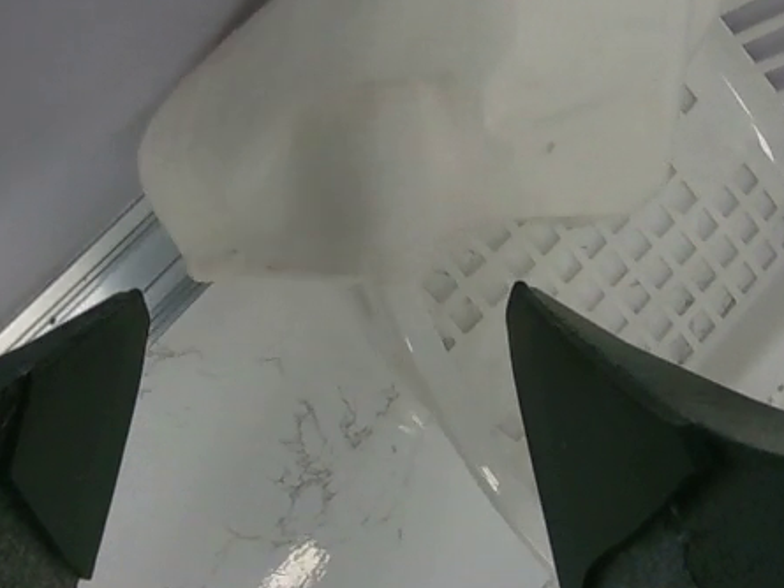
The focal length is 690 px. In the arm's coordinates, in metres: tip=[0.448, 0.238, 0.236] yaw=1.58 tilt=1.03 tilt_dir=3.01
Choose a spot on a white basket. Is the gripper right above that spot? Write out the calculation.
White basket: pixel (746, 273)
Spot straight below the gripper: (231, 312)
Offset right in the picture: about 0.313 m
Offset up in the picture: about 0.023 m
Picture right, in the arm's axes = (cos(yaw), sin(yaw)) = (cos(1.58), sin(1.58)) = (-0.009, 1.000)
Picture up, in the arm's axes = (-sin(yaw), cos(yaw)) = (-1.000, -0.009)
Move = offset right * picture right + offset up * picture up = 0.313 * (-0.009, 1.000) + 0.023 * (-1.000, -0.009) = (-0.026, 0.313) m
Target = tip + move = (0.448, 0.238) + (-0.026, 0.313) = (0.422, 0.551) m
Distance to move = sqrt((-0.026)^2 + 0.313^2) = 0.314 m
Lined up (within 0.02 m)? 0.314 >= 0.02, so no
